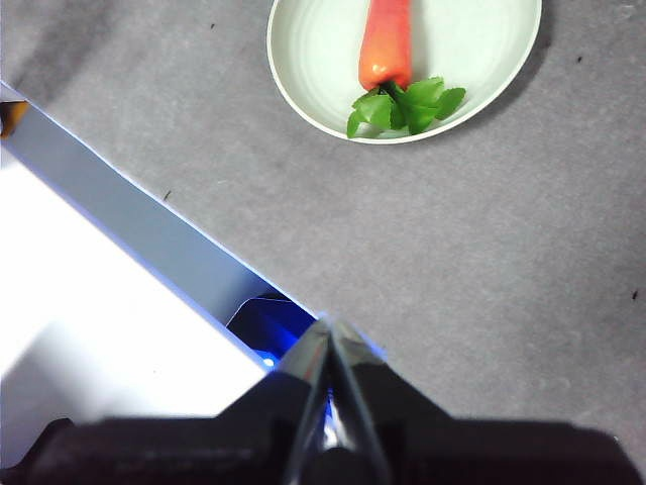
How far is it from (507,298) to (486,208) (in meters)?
0.063

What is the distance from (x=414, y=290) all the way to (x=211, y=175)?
0.627ft

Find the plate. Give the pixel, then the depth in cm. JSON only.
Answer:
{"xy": [313, 62], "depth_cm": 37.6}

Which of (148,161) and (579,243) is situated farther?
(148,161)

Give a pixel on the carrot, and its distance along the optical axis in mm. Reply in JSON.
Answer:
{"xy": [387, 44], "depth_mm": 318}

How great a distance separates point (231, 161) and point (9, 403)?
0.919 ft

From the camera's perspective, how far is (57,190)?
0.422m

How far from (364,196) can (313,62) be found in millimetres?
125

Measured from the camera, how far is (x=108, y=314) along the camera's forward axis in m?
0.378

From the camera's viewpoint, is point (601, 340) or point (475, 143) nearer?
point (601, 340)

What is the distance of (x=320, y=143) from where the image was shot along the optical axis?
0.360 meters

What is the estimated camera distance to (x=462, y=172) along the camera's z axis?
1.072 ft

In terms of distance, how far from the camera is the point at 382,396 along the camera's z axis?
87 mm

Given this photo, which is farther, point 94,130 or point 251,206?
point 94,130

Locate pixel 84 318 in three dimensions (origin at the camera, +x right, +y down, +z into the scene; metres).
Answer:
(-0.206, 0.065, 0.383)

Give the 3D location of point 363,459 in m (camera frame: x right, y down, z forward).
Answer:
(0.005, 0.033, 0.070)

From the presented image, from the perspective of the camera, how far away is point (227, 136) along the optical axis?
1.255ft

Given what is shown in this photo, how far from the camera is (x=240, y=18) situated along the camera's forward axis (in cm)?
40.4

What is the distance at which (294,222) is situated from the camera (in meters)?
0.352
